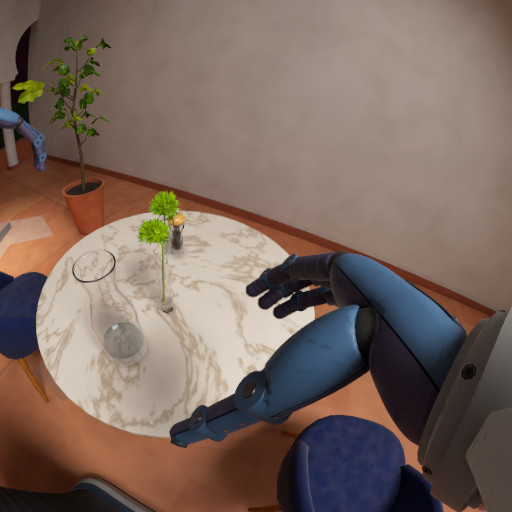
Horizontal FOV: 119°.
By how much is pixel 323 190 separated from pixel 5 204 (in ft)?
12.66

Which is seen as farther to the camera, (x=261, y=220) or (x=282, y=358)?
(x=261, y=220)

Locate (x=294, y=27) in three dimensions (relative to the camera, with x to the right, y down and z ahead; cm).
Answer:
(29.7, -176.3, 130.3)

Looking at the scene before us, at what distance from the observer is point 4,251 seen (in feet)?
4.69

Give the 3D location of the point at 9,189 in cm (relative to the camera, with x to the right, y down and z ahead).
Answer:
(-370.0, -99.8, 226.7)

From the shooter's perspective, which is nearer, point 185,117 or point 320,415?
point 320,415

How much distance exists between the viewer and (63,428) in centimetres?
71.4

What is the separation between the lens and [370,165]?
1.73m

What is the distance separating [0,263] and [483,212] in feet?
13.92

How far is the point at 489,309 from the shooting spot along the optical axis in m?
1.83

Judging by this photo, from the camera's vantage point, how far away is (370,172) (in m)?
1.76

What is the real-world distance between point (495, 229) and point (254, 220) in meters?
2.38

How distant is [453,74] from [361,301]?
2188 millimetres

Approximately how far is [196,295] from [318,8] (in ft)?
7.01

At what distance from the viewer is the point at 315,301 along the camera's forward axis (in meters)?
0.20

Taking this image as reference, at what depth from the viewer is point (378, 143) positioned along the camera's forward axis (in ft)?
5.29

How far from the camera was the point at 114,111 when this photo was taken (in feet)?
7.43

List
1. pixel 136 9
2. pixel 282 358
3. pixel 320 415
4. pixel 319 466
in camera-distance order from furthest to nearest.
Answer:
pixel 136 9
pixel 320 415
pixel 319 466
pixel 282 358

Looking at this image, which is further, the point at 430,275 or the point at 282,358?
the point at 430,275

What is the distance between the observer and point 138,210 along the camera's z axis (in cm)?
226.7

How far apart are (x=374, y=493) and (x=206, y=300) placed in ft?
2.73

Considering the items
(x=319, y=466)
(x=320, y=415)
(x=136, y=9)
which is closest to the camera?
(x=319, y=466)

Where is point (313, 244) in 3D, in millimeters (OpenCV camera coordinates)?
(546, -109, 2293)
